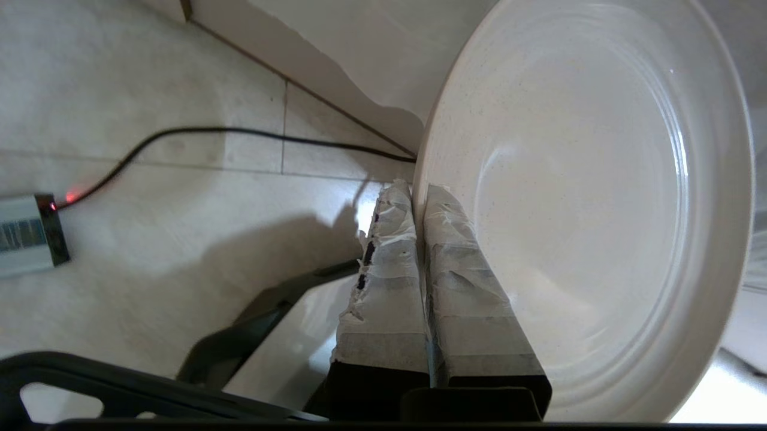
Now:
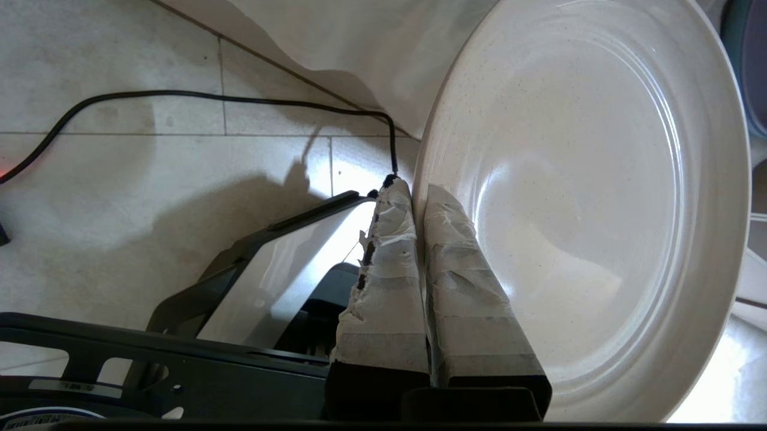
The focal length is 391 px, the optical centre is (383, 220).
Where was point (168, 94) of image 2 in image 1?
[233, 131]
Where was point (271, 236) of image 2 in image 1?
[318, 281]
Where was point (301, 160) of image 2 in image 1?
[352, 204]
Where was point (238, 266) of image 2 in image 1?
[281, 310]
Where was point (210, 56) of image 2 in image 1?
[275, 98]
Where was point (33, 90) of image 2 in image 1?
[114, 121]
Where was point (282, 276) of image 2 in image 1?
[324, 324]
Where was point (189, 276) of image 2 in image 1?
[229, 311]
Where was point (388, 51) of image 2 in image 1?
hidden
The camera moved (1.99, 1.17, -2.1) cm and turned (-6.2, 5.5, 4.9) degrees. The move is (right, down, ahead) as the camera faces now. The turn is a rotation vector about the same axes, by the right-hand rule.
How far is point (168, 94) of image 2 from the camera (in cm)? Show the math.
Match in image 1: (233, 131)
Lens distortion: small
Corrected for the turn = (233, 131) rotated by (6.2, -5.5, -4.9) degrees = (173, 96)
Disparity in x = 173 - 168 = 5 px, too small to triangulate
Depth by eye ~ 59.8 cm
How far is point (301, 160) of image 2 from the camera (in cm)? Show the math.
Match in image 1: (352, 204)
Lens distortion: small
Corrected for the turn = (352, 204) rotated by (6.2, -5.5, -4.9) degrees = (310, 165)
Disparity in x = 310 - 301 = 9 px, too small to triangulate
Depth by eye ~ 70.5 cm
